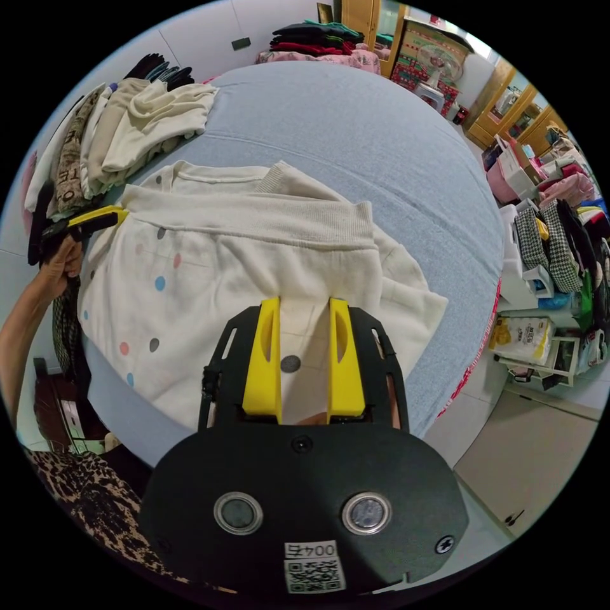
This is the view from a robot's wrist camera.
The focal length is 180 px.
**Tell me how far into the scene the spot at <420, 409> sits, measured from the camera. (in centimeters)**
The depth is 18.1 cm.

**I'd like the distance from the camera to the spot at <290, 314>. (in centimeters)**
17.3 cm.

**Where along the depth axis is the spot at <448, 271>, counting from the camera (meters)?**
The camera is 0.185 m from the spot at <448, 271>.

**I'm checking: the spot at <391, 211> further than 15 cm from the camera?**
Yep

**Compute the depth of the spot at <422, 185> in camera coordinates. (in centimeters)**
It's 19.0 cm away.

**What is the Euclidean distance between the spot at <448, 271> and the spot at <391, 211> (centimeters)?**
Looks like 10.8 cm.

